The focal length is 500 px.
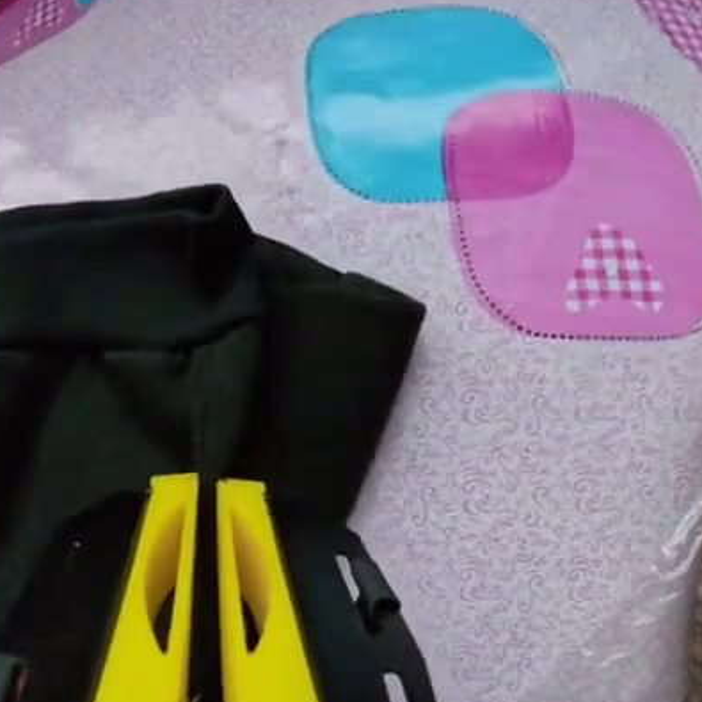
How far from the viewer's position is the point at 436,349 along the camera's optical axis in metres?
0.22

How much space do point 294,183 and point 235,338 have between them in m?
0.09

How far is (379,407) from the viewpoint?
7.92 inches

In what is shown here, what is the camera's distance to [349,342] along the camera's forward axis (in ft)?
0.65

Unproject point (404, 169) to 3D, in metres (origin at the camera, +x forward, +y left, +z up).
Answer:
(0.237, -0.028, 0.085)

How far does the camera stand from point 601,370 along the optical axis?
0.695 feet

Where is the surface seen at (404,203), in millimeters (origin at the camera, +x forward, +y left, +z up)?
(233, -26, 67)

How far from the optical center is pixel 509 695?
18.8 centimetres

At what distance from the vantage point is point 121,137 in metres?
0.26

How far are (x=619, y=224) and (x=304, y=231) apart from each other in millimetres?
146

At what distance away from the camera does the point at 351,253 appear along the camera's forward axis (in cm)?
23.2

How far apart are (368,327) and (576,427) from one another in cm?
9.8

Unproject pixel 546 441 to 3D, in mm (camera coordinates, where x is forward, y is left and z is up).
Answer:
(209, -84, -34)

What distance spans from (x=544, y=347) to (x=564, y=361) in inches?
0.40

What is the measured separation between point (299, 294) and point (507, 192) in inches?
4.32

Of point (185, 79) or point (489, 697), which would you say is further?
point (185, 79)

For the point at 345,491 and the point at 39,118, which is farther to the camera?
the point at 39,118

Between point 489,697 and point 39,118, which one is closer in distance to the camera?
point 489,697

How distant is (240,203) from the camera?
242mm

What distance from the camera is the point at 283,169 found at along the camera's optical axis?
0.24 meters

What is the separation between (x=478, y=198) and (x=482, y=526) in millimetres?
143
